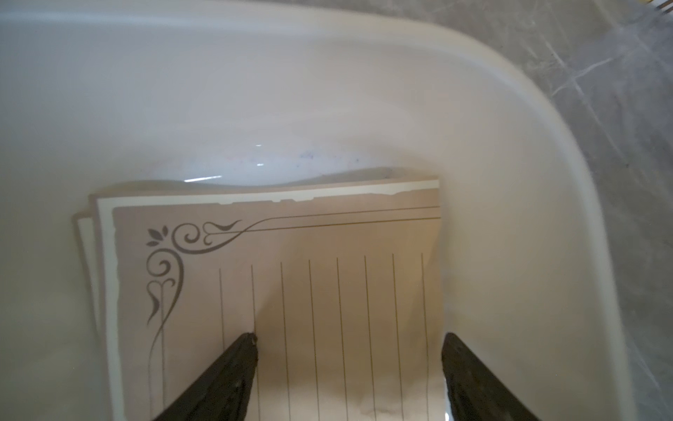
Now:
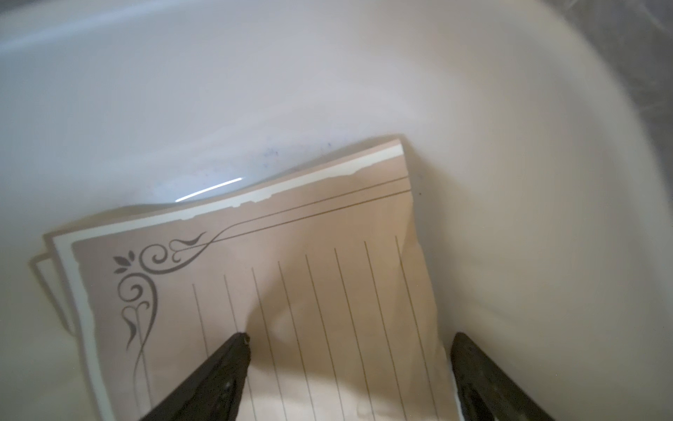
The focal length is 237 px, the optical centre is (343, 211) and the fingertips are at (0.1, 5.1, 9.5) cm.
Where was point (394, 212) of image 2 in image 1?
[423, 233]
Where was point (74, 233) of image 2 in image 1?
[117, 198]
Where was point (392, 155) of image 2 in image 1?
[430, 186]
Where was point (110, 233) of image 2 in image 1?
[150, 205]
